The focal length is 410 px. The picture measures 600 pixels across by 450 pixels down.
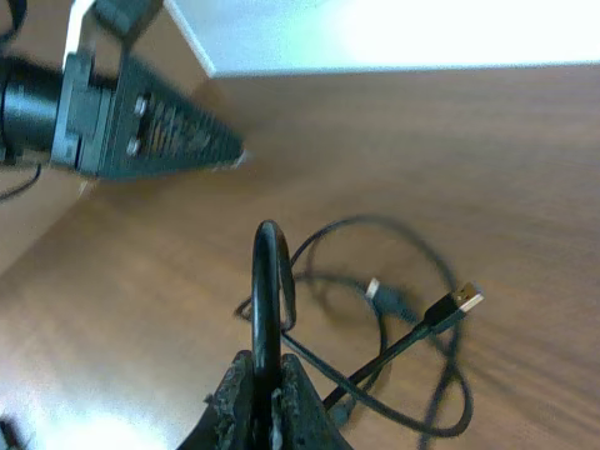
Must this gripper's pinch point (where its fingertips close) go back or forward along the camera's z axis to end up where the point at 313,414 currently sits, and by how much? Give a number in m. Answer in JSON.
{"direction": "back", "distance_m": 0.030}

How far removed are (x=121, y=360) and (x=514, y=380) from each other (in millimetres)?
414

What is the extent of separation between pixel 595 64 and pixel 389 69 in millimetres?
279

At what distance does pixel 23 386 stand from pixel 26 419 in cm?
5.8

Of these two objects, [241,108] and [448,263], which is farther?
[241,108]

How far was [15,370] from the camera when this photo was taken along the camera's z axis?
54.5 centimetres

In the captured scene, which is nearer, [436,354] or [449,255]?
[436,354]

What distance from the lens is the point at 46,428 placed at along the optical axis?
45.5 cm

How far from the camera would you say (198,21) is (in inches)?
34.96

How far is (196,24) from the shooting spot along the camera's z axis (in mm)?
898

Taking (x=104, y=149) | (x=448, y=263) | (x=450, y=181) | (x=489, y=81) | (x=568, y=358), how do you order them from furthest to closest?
(x=489, y=81), (x=450, y=181), (x=448, y=263), (x=568, y=358), (x=104, y=149)

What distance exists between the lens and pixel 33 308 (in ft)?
2.066

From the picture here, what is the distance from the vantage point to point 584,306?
328mm

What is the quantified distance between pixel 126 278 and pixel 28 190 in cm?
35.7

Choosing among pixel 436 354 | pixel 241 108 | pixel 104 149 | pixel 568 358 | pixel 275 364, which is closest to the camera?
pixel 275 364

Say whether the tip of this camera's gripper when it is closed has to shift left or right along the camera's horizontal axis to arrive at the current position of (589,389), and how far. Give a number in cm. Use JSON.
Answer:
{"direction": "right", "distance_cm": 20.6}

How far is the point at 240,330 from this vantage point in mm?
440

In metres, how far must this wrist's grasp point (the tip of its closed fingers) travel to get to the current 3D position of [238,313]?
0.375

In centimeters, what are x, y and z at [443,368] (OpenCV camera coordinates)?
(11.6, 11.6, 33.7)

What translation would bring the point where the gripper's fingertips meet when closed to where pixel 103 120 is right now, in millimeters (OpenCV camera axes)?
(-94, -88, 105)

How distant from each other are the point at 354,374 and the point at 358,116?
0.402m

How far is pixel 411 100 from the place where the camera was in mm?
596

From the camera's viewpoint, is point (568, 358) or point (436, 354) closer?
point (568, 358)

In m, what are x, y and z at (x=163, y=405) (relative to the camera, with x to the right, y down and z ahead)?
(-0.143, 0.189, 0.414)

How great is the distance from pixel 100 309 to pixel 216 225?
0.204 m

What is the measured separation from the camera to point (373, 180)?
0.517 metres

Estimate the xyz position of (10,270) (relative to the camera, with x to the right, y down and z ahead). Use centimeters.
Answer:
(-56.0, 8.8, 74.4)
